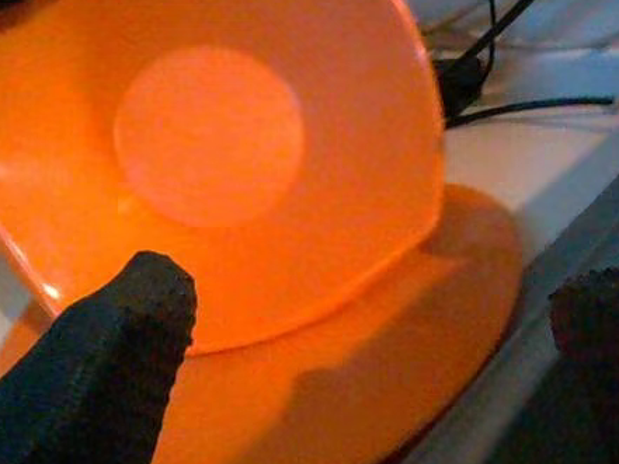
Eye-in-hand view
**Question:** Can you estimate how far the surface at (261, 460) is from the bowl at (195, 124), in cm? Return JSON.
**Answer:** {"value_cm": 15.6}

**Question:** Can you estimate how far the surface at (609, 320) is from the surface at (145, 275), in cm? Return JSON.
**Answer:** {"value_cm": 7.3}

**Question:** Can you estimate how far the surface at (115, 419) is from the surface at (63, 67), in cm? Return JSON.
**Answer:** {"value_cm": 20.5}

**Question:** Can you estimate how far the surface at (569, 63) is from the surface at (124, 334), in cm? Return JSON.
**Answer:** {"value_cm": 39.9}

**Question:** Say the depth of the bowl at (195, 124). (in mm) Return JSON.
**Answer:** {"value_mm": 260}

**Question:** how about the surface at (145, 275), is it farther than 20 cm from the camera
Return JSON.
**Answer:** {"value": false}

